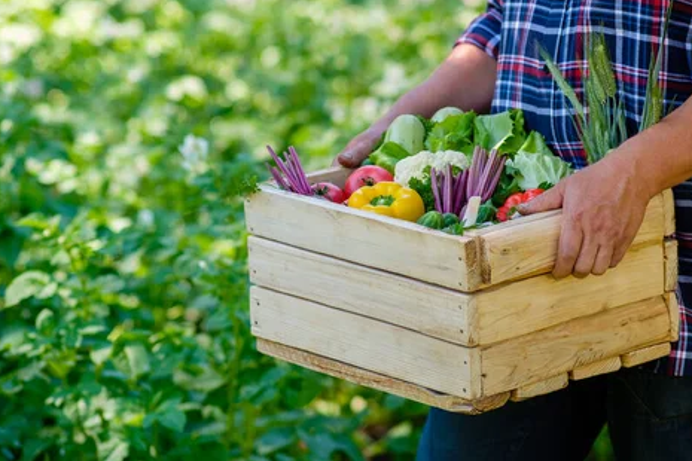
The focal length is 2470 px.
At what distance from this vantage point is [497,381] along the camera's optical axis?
377 cm

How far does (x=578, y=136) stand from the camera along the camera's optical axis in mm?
4322

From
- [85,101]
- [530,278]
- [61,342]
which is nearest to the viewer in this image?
[530,278]

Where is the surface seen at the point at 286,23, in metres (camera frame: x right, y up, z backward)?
(-0.27, 0.95, -11.28)

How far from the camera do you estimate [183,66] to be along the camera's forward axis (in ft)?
34.6

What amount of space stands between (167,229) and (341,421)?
1.06 m

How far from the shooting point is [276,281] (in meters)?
4.19

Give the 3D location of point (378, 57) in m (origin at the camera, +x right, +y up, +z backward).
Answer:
(0.14, 0.73, -10.39)

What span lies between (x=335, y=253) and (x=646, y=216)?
0.50 metres

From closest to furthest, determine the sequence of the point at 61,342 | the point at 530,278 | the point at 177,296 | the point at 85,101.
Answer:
the point at 530,278
the point at 61,342
the point at 177,296
the point at 85,101

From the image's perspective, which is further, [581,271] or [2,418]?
[2,418]

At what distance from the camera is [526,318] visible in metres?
3.81

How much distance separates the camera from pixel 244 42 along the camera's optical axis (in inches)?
434

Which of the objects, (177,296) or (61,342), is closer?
(61,342)

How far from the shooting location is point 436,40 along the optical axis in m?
10.3

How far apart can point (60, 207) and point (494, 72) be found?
2.55 metres

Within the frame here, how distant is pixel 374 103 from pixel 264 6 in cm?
309

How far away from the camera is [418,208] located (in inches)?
161

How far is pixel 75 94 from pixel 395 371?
19.4 feet

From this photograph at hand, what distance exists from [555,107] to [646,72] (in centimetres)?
30

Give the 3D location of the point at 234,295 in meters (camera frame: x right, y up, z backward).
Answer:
(-0.26, -0.15, -5.83)

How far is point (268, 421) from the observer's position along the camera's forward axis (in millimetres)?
6139

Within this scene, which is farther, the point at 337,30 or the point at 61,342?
the point at 337,30
